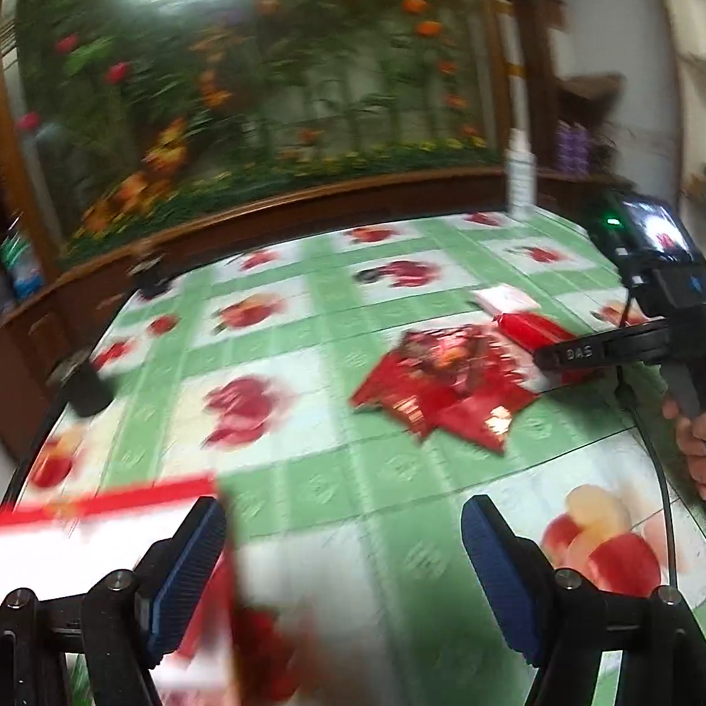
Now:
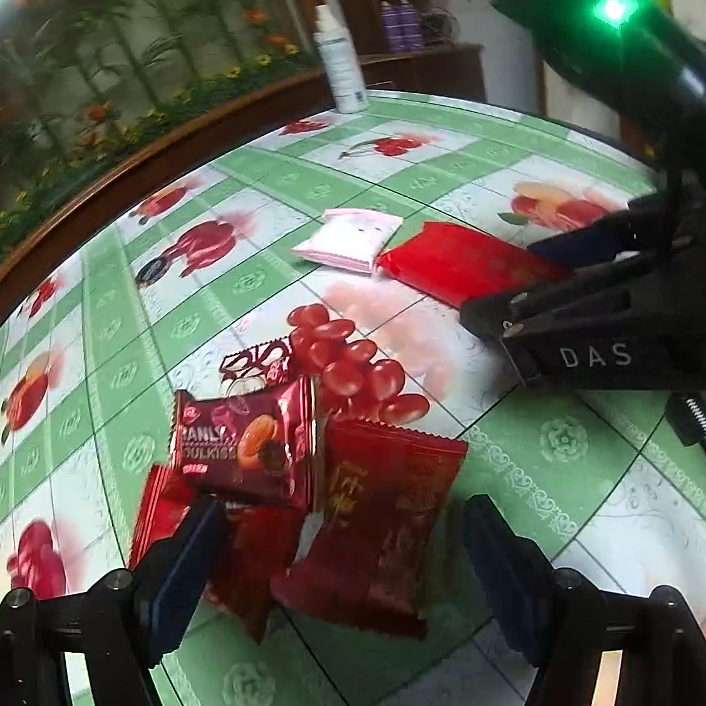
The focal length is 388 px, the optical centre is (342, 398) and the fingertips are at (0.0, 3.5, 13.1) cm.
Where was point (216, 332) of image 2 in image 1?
[417, 320]
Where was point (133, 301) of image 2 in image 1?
[354, 287]
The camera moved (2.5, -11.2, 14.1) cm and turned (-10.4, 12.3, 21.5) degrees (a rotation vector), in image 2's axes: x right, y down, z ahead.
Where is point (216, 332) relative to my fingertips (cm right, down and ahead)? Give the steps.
Match in image 1: (417, 320)
Lens distortion: small
Corrected for the turn = (417, 320) rotated by (10.4, -12.3, -21.5) degrees = (288, 238)
Disparity in y = 238 - 332 = -94 px
Pixels from centre = 238 - 398 = -160 px
Depth = (focal length * move down - pixels from centre * move ahead) / disparity = (388 * (-11.2) - (-160) * 14.1) / (-94) = (-4345.6 - (-2256)) / (-94) = -2089.6 / (-94) = 22.2 cm
Right of the camera ~ -7.6 cm
Down from the camera ~ -4.0 cm
Offset = (right, down, depth) - fingertips = (-7.6, -4.0, 22.2) - (0.0, 3.5, 13.1) = (-7.6, -7.5, 9.1) cm
Between the fingers? no
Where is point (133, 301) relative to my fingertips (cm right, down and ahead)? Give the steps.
Match in image 1: (354, 287)
Lens distortion: too large to triangulate
Estimated depth ~ 27.3 cm
Right of the camera ~ -16.8 cm
Down from the camera ~ -7.9 cm
Offset = (right, down, depth) - fingertips = (-16.8, -7.9, 27.3) - (0.0, 3.5, 13.1) = (-16.8, -11.4, 14.2) cm
Between the fingers? no
